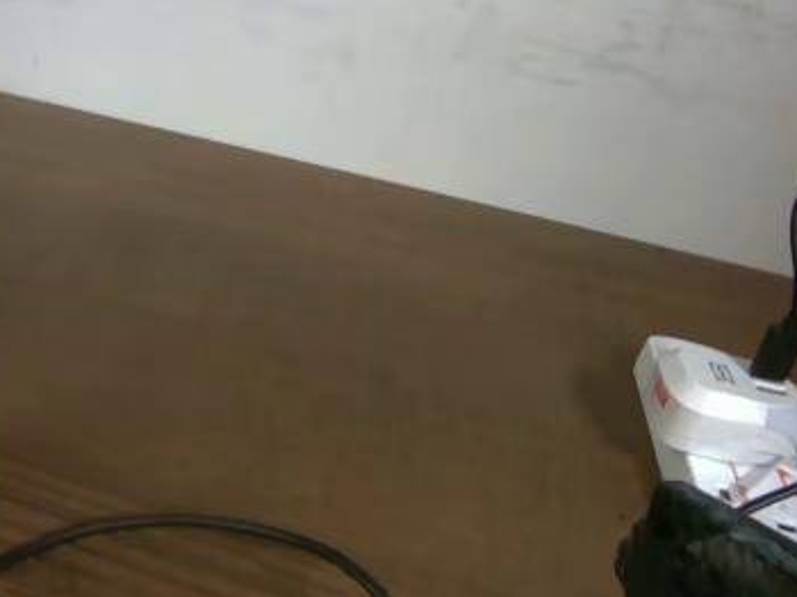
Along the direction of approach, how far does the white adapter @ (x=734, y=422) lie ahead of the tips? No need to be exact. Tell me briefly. 20 centimeters more.
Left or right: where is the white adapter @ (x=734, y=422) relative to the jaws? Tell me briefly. Pretty sure it's right.
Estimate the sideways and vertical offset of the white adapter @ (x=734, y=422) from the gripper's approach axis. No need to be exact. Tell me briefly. Move the gripper 20 centimeters right and 14 centimeters down.
